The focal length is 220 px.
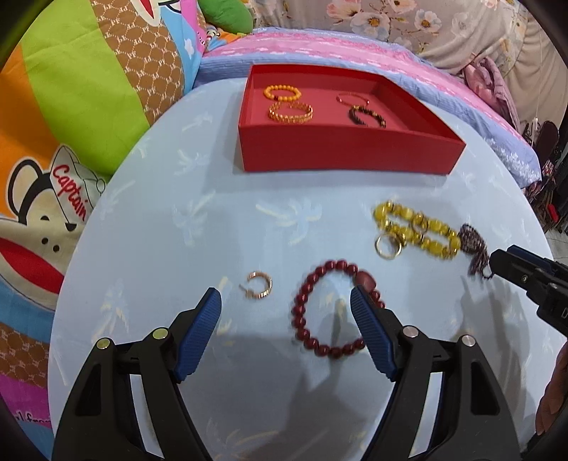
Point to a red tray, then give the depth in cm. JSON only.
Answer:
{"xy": [348, 153], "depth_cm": 18.0}

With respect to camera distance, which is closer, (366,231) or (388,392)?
(388,392)

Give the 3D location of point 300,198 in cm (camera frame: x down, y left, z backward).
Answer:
(-2.6, -1.3, -17.9)

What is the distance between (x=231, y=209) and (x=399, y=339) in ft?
0.481

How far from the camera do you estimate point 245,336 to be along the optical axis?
119 mm

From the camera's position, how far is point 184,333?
0.239 ft

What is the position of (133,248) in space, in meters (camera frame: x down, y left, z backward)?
(0.015, 0.123, -0.147)

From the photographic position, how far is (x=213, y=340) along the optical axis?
0.381 feet

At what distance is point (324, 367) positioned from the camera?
109 mm

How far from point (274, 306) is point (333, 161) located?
0.135 meters

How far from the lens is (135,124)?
0.235 metres

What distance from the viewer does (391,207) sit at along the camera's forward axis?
0.566ft

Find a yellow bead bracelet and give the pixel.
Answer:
(435, 245)

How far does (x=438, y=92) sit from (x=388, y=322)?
618 millimetres

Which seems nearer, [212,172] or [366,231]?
[366,231]

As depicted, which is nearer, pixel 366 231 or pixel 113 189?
pixel 366 231

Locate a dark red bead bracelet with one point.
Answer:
(321, 270)

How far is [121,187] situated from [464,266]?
1.146 feet

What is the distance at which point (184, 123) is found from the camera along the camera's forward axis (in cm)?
25.4

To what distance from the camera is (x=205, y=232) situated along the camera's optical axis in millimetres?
158

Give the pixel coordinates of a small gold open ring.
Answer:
(257, 285)
